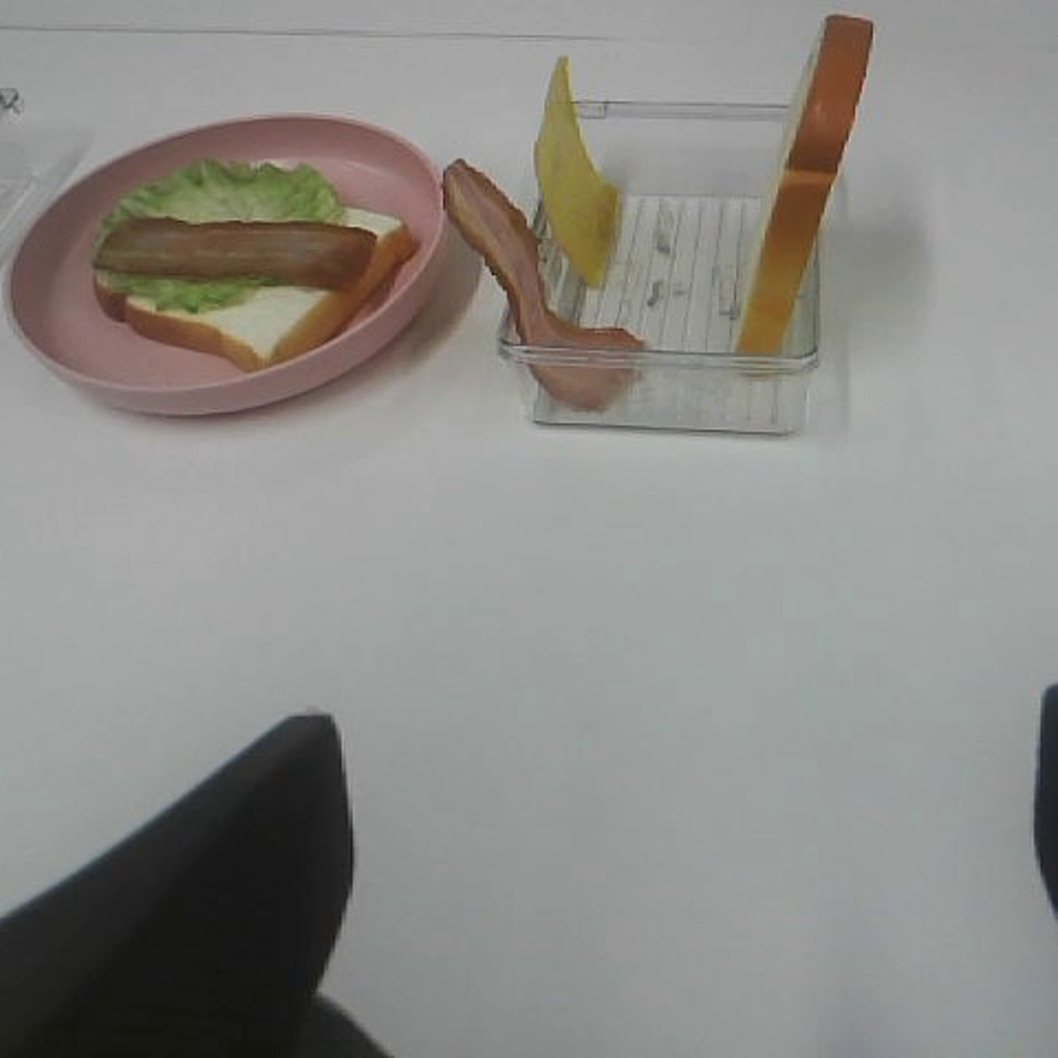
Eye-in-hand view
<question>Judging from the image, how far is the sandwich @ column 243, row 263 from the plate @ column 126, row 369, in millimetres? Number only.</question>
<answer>71</answer>
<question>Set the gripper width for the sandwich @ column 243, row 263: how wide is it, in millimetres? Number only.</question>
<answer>140</answer>
